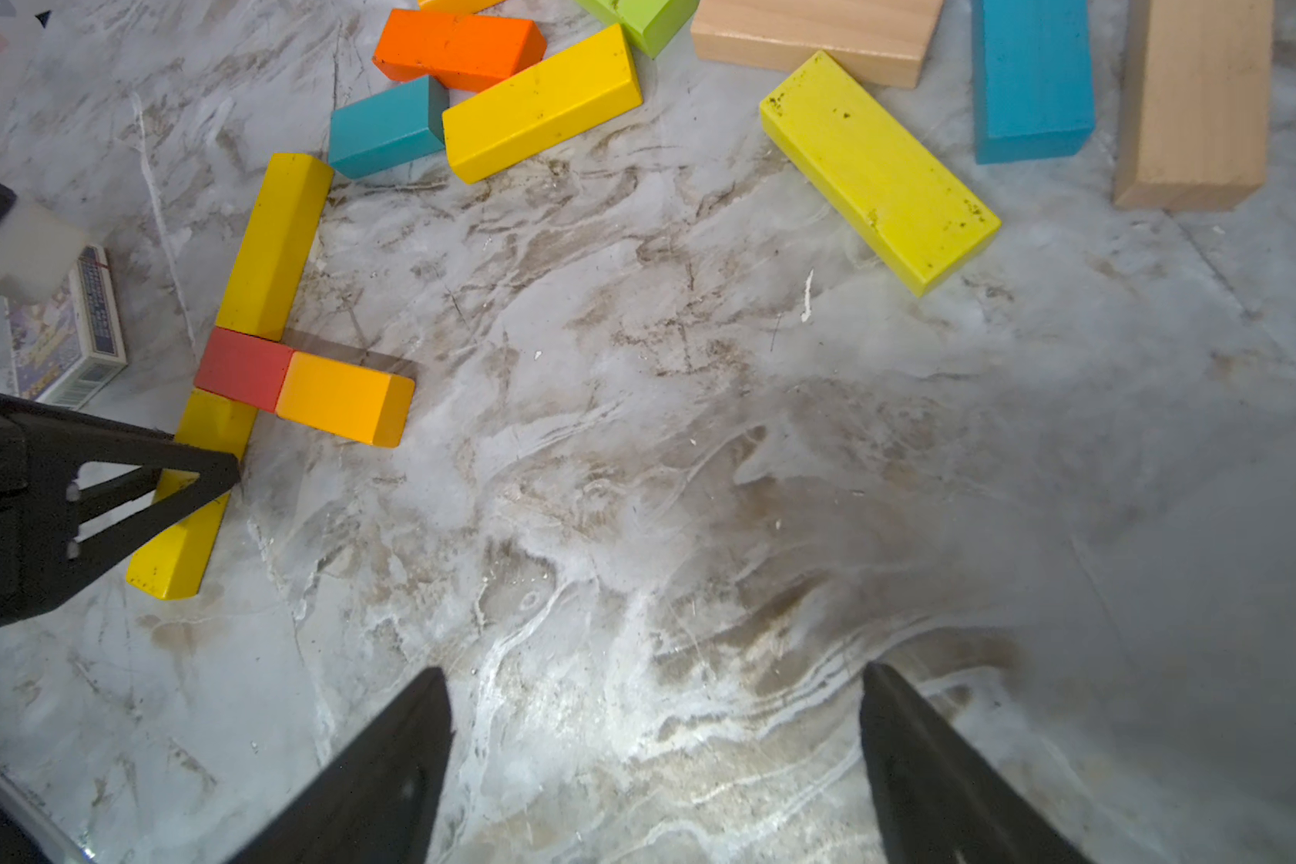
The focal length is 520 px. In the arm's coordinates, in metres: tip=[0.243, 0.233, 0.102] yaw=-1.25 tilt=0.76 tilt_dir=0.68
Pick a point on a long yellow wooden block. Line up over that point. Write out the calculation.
Long yellow wooden block: pixel (902, 200)
Where the gripper would land: (742, 622)
Gap right in the picture ≈ 0.059 m
Gap up in the picture ≈ 0.128 m
Picture right, in the arm's axes = (cos(yaw), sin(yaw)) = (cos(-1.25), sin(-1.25)) = (0.315, -0.949)
Picture up, in the arm's axes = (-sin(yaw), cos(yaw)) = (0.949, 0.315)
Move = gap right × picture right + gap up × picture up = 0.059 × (0.315, -0.949) + 0.128 × (0.949, 0.315) = (0.140, -0.016) m
New position = tip + move = (0.243, 0.233) + (0.140, -0.016) = (0.383, 0.217) m
Distance to move = √(0.140² + (-0.016)²) = 0.141 m
Lined up to begin with (within 0.02 m)? 0.141 ≥ 0.02, so no
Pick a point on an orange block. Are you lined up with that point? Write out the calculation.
Orange block: pixel (471, 49)
Where the gripper would land: (742, 622)
Gap right in the picture ≈ -0.116 m
Gap up in the picture ≈ 0.231 m
Picture right, in the arm's axes = (cos(yaw), sin(yaw)) = (cos(-1.25), sin(-1.25)) = (0.315, -0.949)
Picture up, in the arm's axes = (-sin(yaw), cos(yaw)) = (0.949, 0.315)
Move = gap right × picture right + gap up × picture up = -0.116 × (0.315, -0.949) + 0.231 × (0.949, 0.315) = (0.183, 0.183) m
New position = tip + move = (0.243, 0.233) + (0.183, 0.183) = (0.426, 0.416) m
Distance to move = √(0.183² + 0.183²) = 0.259 m
Lined up (within 0.02 m)? 0.259 ≥ 0.02, so no
